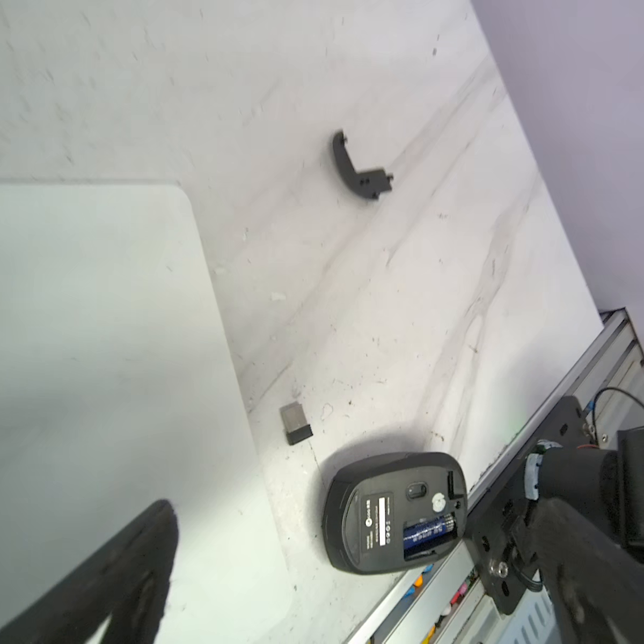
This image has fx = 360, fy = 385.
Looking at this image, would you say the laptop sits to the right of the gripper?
no
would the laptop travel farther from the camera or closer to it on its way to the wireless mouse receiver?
farther
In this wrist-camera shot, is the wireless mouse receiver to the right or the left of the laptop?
right
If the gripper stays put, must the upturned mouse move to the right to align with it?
no
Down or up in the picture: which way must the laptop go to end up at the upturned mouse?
down
